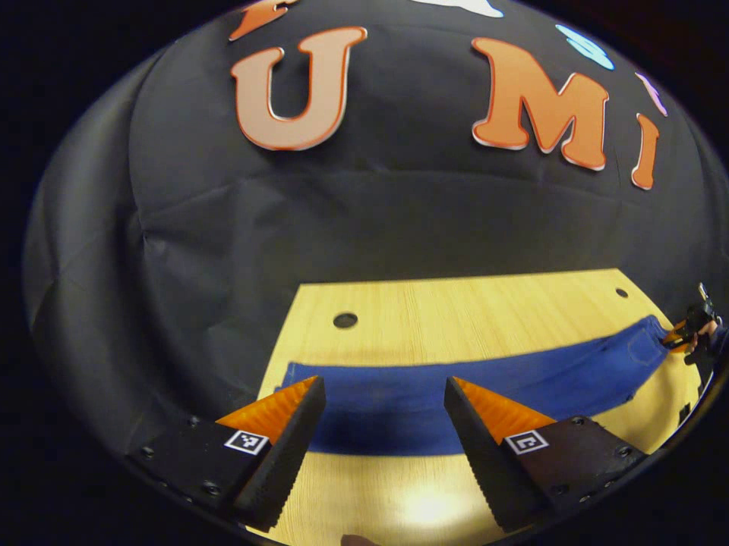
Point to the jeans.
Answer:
[476, 379]

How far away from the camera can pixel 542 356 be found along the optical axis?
34.7 cm

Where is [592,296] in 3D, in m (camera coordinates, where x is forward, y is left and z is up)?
(0.474, -0.667, -0.076)

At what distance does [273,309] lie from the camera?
0.649 metres

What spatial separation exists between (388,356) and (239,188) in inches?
19.36

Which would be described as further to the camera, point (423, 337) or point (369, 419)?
point (423, 337)

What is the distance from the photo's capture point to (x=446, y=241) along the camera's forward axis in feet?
1.750

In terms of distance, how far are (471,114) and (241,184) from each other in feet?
1.537

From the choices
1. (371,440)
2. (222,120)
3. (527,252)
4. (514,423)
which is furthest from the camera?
(527,252)

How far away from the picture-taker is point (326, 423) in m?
0.291

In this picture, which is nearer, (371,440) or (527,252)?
(371,440)

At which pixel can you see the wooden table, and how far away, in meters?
[445,311], 0.541 meters

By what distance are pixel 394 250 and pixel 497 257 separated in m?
0.271

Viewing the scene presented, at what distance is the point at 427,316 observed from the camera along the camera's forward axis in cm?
53.3

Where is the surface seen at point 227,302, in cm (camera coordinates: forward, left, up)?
(57.5, 37.0, -8.8)

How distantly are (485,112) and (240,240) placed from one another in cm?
59.4

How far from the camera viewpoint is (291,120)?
0.339m

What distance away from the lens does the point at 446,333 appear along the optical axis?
48.2 centimetres

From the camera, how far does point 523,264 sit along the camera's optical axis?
0.563 m
